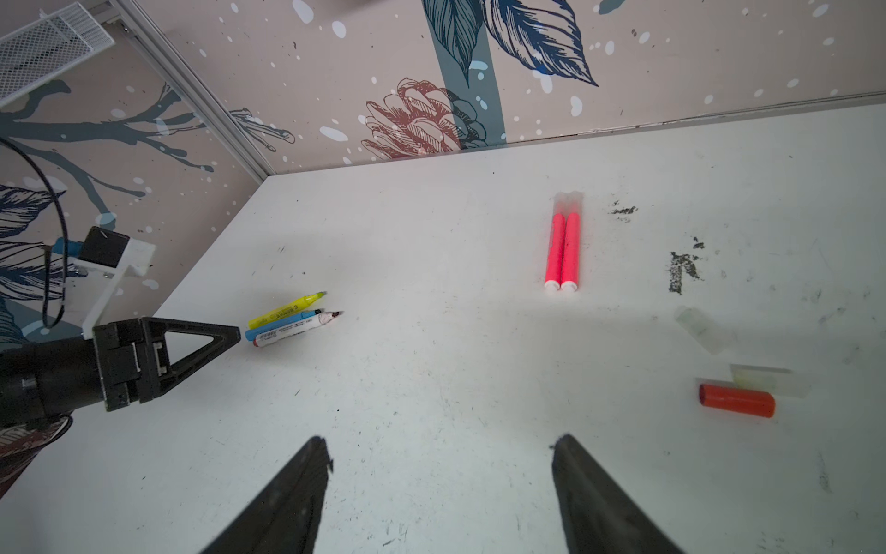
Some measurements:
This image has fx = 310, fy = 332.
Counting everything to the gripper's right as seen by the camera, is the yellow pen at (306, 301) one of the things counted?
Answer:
no
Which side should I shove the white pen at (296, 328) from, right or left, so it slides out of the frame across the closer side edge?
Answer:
right
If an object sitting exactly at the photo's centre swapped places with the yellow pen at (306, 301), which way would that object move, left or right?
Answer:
left
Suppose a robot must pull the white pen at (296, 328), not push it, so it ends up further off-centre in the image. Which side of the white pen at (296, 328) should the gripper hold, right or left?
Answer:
left
